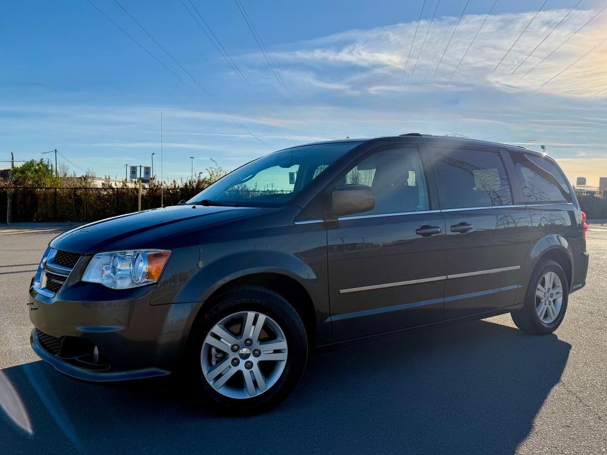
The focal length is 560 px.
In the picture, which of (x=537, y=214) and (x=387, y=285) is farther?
(x=537, y=214)

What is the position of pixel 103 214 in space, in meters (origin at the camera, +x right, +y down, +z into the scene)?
(-9.05, -0.57, 25.40)

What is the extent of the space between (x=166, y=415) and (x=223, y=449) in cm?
64

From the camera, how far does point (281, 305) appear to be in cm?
362

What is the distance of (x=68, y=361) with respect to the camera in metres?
3.49

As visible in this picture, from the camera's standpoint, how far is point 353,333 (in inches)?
161

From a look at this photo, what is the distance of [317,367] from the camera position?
4609 millimetres

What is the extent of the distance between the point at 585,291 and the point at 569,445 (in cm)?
558

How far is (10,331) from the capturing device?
555 centimetres

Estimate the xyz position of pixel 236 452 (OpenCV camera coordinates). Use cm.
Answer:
(-37, 124, 312)

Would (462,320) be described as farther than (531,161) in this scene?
No

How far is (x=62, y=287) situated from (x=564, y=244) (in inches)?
185

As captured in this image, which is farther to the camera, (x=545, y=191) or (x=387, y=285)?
(x=545, y=191)

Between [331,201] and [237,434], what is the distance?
1.63 meters

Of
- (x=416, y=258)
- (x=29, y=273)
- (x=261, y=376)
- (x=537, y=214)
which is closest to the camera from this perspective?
(x=261, y=376)

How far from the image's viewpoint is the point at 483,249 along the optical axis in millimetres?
4813

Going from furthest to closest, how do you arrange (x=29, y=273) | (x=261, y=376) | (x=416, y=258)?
1. (x=29, y=273)
2. (x=416, y=258)
3. (x=261, y=376)

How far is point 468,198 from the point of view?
15.9 feet

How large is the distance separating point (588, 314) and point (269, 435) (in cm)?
488

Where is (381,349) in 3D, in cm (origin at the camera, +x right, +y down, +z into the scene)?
(71, 111, 509)

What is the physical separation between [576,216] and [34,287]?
17.2 feet

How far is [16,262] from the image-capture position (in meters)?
10.8

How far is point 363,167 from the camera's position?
4.32 metres
